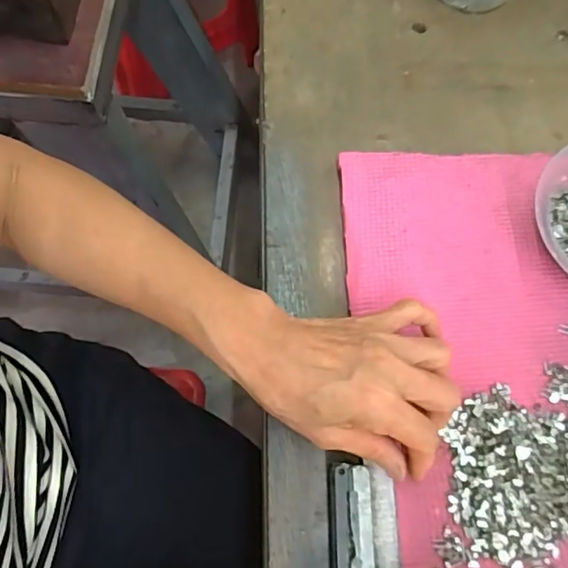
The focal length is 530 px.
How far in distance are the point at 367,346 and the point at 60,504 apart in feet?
0.934

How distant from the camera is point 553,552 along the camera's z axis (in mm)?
339

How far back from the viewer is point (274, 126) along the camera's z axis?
42.5 cm

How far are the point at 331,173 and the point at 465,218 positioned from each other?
0.106 m

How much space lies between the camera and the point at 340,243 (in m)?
0.399

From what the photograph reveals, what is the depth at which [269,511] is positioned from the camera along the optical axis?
350mm

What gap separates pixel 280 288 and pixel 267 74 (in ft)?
0.619

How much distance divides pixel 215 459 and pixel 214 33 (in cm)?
92.4

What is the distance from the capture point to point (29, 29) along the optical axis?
462 millimetres

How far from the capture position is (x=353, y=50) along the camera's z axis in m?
0.448

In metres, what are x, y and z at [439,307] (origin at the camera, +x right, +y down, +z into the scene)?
(0.108, 0.015, 0.380)

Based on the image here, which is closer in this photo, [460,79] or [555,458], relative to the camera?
[555,458]

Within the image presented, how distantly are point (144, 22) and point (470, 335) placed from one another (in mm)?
597

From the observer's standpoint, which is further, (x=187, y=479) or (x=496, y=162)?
(x=187, y=479)

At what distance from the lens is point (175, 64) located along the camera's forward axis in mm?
801

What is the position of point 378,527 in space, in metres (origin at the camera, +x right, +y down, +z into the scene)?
(0.057, 0.148, 0.340)

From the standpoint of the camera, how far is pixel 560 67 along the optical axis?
1.499 feet

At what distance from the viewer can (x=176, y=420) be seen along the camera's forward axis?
0.577 m

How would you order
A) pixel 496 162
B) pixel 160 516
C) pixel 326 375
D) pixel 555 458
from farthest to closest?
1. pixel 160 516
2. pixel 496 162
3. pixel 555 458
4. pixel 326 375

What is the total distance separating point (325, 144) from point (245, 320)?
0.185m

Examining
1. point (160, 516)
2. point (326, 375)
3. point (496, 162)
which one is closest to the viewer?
point (326, 375)

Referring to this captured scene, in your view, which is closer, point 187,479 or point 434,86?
point 434,86

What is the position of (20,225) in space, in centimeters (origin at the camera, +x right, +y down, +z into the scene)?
(-16.6, -3.7, 32.3)
